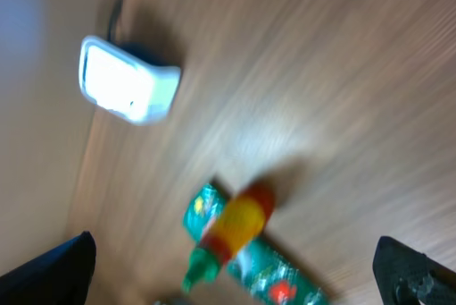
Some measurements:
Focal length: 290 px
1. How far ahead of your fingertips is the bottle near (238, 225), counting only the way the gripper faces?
About 0.216 m.
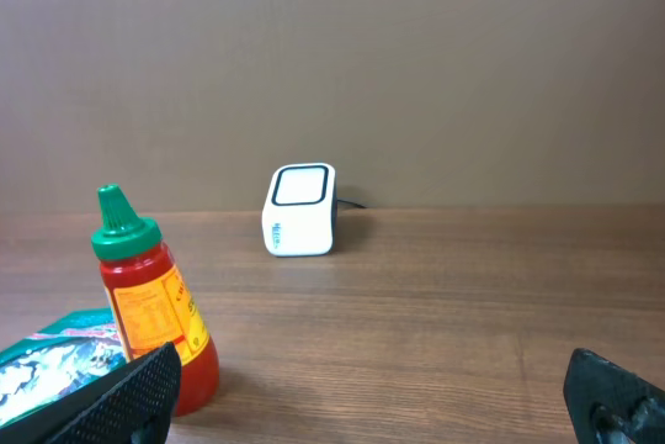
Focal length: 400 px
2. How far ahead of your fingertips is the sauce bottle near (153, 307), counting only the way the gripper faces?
About 0.145 m.
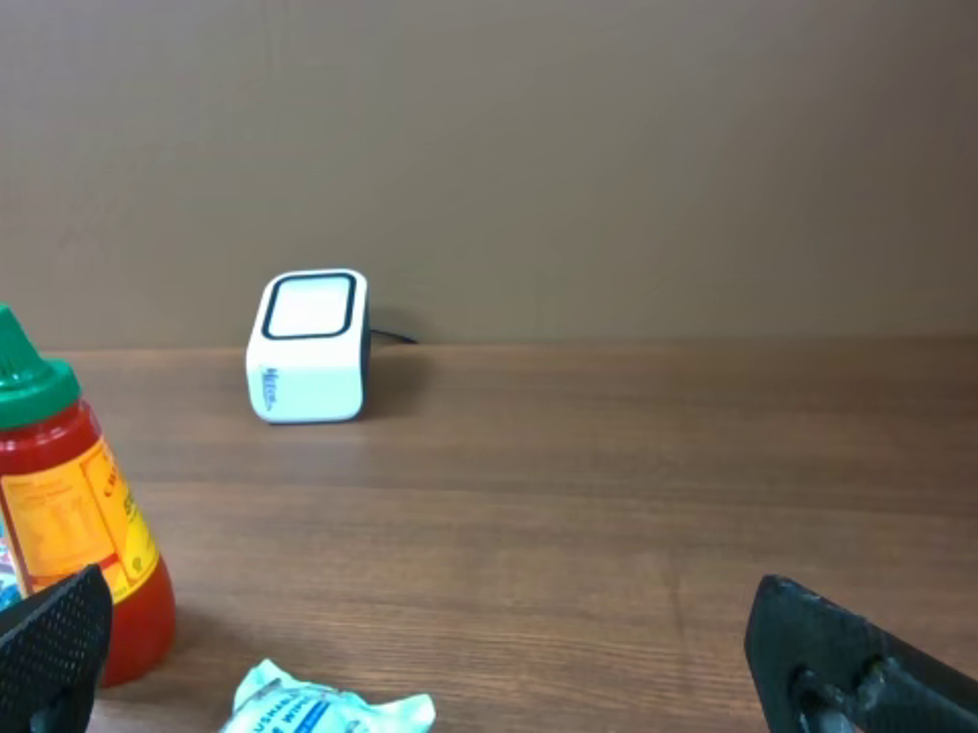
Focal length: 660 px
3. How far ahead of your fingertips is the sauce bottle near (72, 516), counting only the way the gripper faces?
About 0.145 m.
